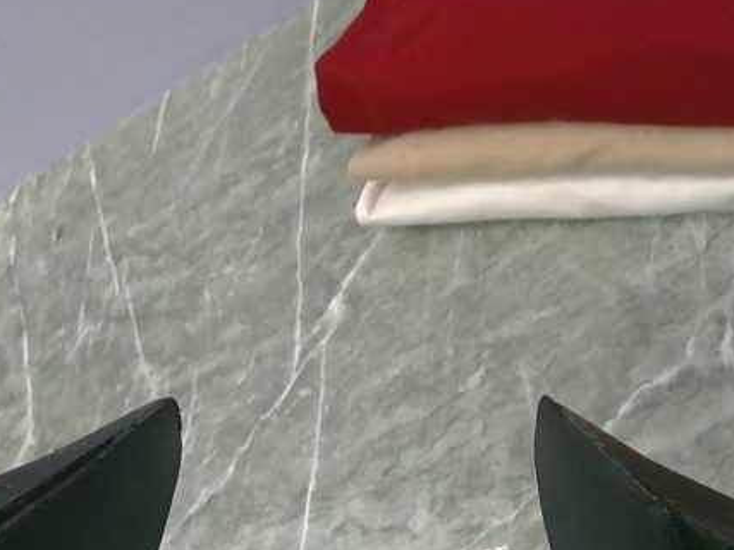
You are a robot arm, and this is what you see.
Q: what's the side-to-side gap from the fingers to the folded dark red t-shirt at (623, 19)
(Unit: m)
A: Right: 0.110 m.
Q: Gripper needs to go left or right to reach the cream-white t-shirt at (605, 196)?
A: Right.
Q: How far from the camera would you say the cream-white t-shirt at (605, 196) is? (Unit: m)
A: ~0.340 m.
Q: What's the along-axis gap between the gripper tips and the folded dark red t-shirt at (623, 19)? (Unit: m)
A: ~0.211 m.
